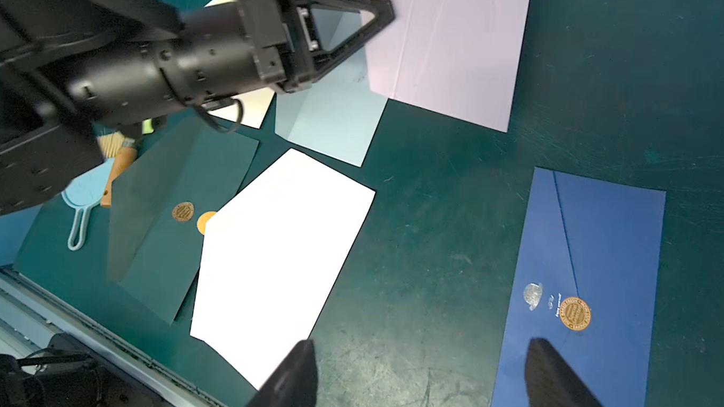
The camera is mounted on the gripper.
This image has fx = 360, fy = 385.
If the gold seal at 575,312 were pushed a little toward the right edge of the frame, would it get farther from the centre?
[A] yes
[B] no
Answer:
[A]
Ignoring the half of the frame that the dark blue paper envelope at 592,224 is missing from, which half remains to look at, right or left?
[A] right
[B] left
Answer:
[A]
Measuring sideways from the dark blue paper envelope at 592,224, which edge of the frame, left or right, could a ruler reach only in the longest distance?
[A] right
[B] left
Answer:
[B]
